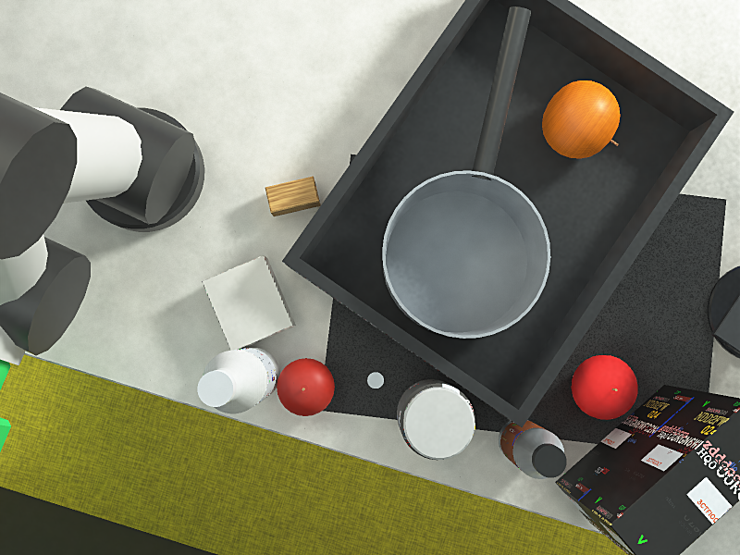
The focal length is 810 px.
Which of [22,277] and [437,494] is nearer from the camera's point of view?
[22,277]

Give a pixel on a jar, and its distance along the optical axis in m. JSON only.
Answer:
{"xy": [436, 419], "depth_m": 0.804}

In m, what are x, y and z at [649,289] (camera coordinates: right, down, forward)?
(0.316, 0.014, 0.915)

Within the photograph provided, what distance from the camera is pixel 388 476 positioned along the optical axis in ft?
5.012

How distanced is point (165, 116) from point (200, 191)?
9.0 centimetres

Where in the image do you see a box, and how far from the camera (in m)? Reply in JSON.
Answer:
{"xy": [249, 303], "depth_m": 0.874}

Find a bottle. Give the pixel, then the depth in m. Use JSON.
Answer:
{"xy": [239, 379], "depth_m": 0.715}

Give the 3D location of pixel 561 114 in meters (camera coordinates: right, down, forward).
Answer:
(0.201, -0.171, 0.852)

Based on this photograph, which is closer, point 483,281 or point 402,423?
point 402,423

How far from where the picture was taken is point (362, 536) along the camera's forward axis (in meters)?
1.520

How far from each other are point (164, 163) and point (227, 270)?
14.4 centimetres

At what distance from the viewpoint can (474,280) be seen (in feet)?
2.978

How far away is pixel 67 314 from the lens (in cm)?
78.8

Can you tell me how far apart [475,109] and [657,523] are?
0.479 meters

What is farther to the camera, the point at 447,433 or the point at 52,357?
the point at 52,357

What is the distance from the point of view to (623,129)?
0.925 metres

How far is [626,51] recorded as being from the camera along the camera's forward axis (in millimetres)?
857

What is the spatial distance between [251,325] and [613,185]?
436 mm

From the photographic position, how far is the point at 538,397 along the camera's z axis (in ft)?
2.730

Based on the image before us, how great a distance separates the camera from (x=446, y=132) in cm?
92.3

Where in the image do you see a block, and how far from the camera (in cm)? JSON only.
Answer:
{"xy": [292, 196], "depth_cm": 88.9}
